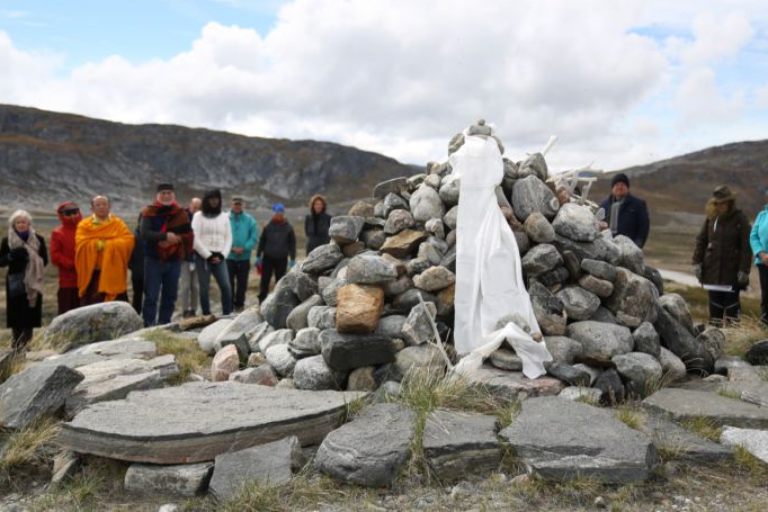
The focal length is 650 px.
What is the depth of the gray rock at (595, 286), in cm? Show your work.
Endpoints: (578, 280), (612, 292)
Real span: about 36.1 cm
Span in pixels = sqrt((612 - 578)^2 + (292 - 280)^2) = 36 px
Distance from the camera = focal length * real span / span in pixels = 650 * 36.1 / 36 = 651.8 cm
